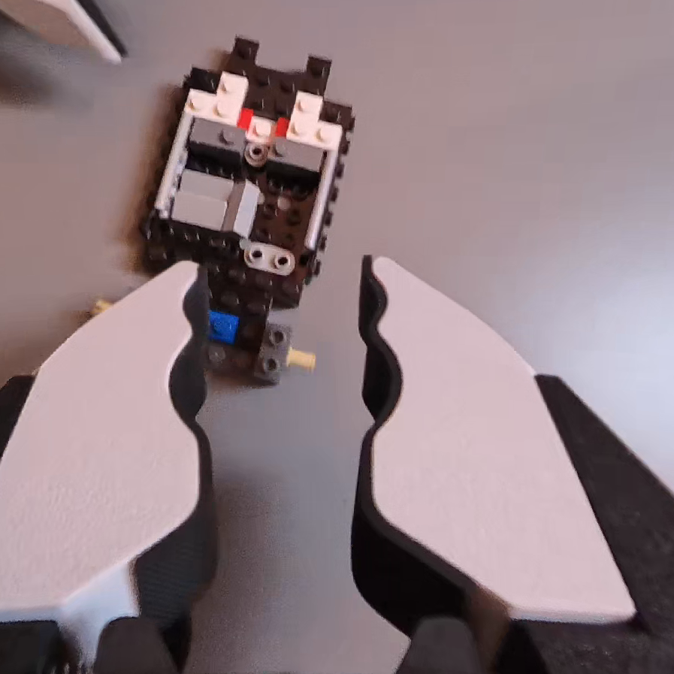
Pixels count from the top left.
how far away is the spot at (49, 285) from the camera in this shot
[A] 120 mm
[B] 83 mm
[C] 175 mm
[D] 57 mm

[C] 175 mm

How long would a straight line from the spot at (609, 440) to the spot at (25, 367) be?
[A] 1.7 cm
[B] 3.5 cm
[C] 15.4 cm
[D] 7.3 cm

[C] 15.4 cm

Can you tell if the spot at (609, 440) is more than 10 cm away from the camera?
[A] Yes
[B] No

[B] No

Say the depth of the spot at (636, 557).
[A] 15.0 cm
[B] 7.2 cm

[B] 7.2 cm

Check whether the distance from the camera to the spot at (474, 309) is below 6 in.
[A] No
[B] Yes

[A] No

